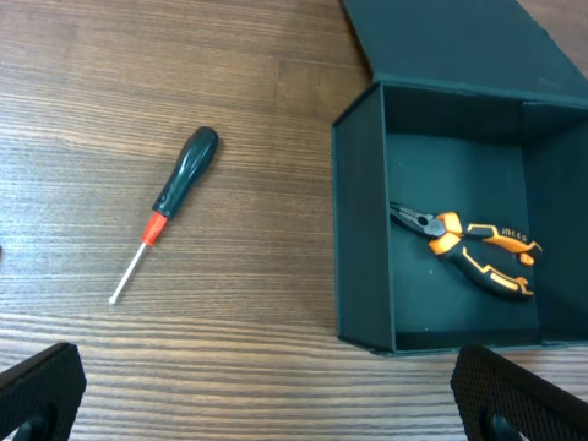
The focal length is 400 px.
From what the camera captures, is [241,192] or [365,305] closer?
[365,305]

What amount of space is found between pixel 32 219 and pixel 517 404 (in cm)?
30.0

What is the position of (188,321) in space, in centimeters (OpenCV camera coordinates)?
(-7.8, 7.4, 28.8)

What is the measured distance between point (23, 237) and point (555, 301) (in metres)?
0.428

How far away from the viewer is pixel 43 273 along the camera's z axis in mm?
266

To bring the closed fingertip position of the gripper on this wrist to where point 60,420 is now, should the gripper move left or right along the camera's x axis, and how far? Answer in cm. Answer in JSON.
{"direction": "left", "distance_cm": 4.4}

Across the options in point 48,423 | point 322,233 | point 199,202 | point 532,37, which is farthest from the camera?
point 532,37

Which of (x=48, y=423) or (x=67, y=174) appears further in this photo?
(x=67, y=174)

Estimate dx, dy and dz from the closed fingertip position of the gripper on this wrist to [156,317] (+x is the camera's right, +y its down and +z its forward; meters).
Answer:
(-0.094, 0.037, 0.188)

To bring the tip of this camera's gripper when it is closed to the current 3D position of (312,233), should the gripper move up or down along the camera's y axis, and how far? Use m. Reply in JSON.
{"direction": "up", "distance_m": 0.023}

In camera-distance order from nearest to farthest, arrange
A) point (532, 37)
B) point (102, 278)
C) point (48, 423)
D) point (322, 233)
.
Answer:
1. point (48, 423)
2. point (102, 278)
3. point (322, 233)
4. point (532, 37)

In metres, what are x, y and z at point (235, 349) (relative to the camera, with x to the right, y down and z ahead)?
(-0.044, 0.097, 0.295)

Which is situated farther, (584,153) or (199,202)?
(584,153)

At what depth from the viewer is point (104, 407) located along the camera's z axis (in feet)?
0.868

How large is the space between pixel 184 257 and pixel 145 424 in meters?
0.119

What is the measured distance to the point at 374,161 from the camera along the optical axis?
0.895ft

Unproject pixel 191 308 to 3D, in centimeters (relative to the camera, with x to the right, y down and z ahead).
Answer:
(-7.6, 6.5, 29.0)

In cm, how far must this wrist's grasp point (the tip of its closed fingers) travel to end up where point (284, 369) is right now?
22.3

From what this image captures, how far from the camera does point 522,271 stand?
0.374 m

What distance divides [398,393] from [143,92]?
315 mm

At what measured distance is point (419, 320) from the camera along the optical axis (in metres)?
0.340

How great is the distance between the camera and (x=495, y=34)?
34.6cm

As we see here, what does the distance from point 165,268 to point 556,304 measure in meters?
0.329

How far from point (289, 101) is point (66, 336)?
24.8cm

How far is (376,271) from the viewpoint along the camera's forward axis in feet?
0.864

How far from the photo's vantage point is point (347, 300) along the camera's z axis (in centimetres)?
30.6

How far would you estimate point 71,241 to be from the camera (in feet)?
0.898
